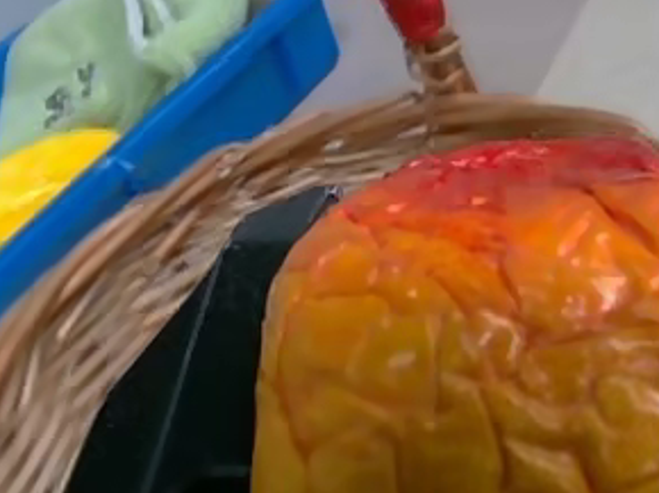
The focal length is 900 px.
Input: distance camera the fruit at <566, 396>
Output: 58 mm
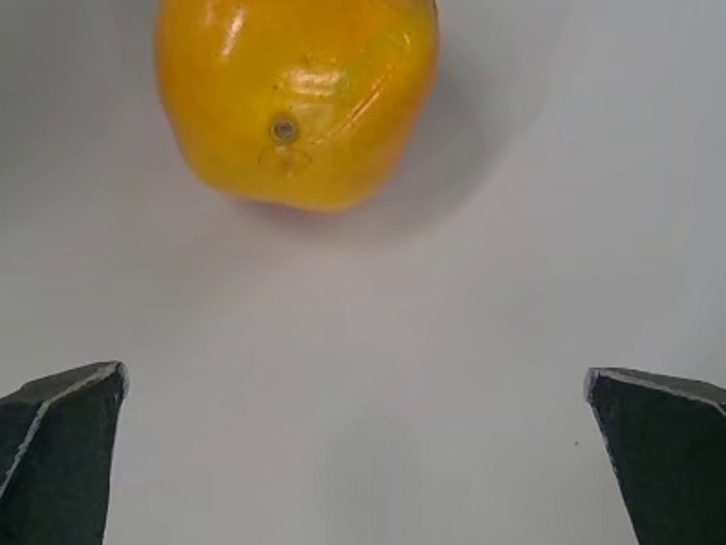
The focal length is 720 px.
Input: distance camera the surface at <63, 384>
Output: 82 mm
